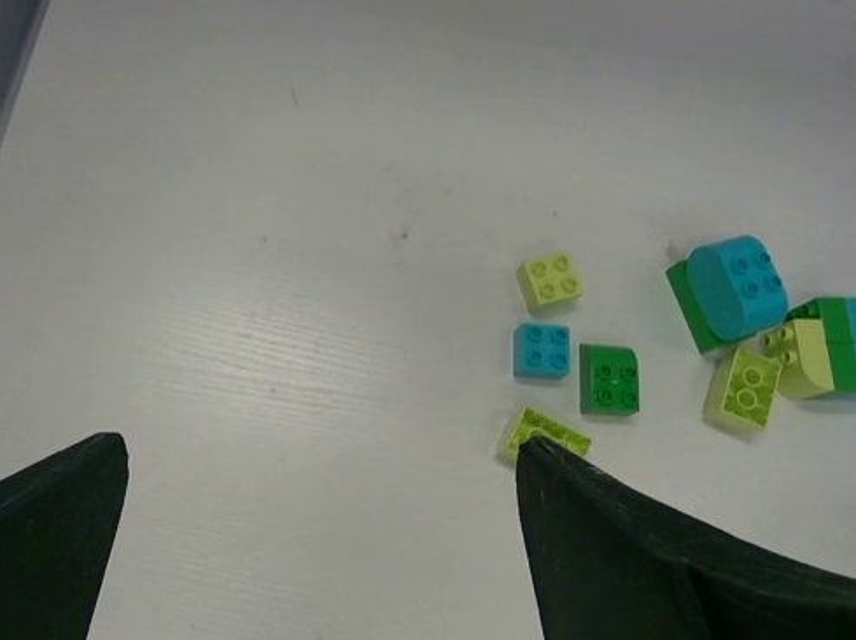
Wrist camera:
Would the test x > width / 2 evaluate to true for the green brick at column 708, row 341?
yes
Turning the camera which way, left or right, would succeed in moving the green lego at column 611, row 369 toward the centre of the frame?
right
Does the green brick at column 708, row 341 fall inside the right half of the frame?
yes
